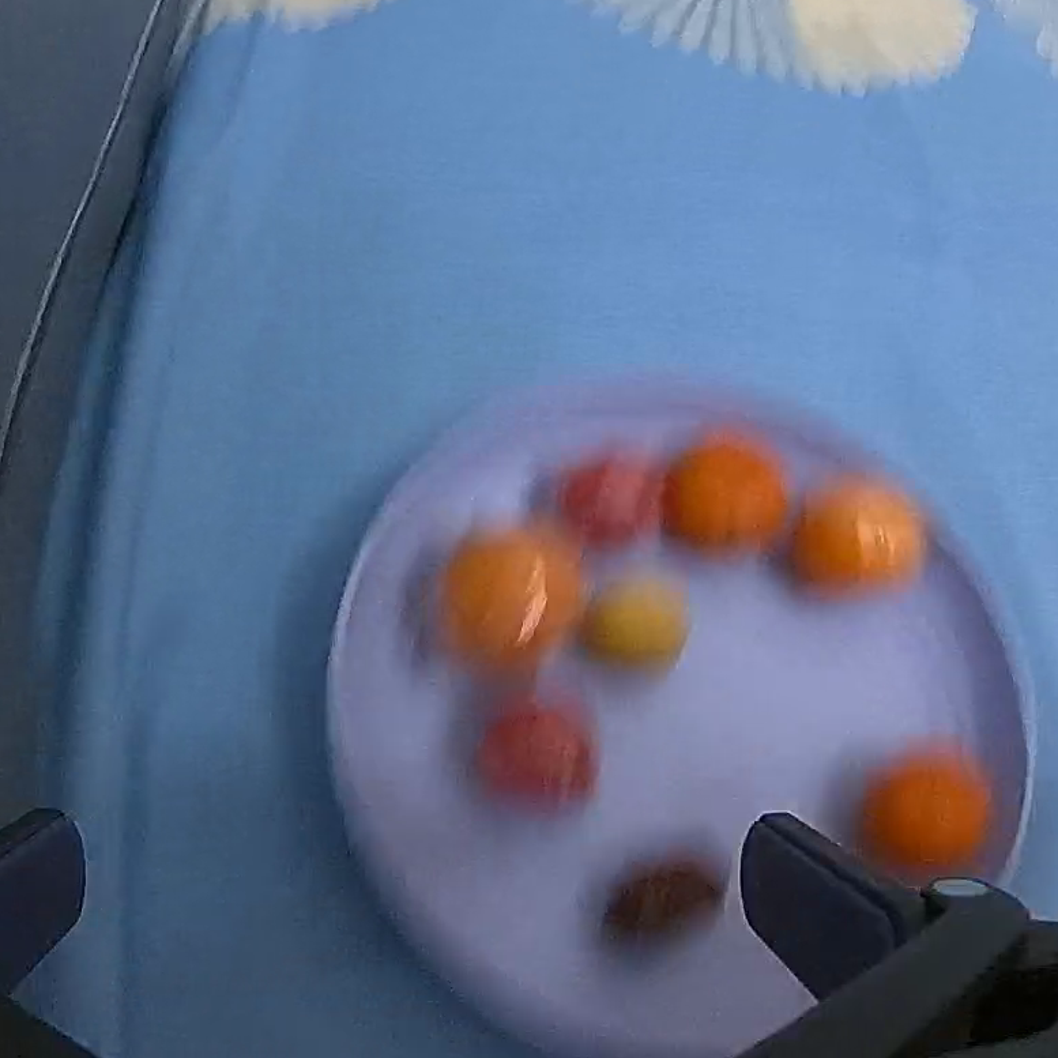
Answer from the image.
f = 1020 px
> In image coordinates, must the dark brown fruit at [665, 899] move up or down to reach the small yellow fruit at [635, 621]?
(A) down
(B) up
B
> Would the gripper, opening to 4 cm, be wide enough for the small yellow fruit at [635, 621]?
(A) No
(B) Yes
B
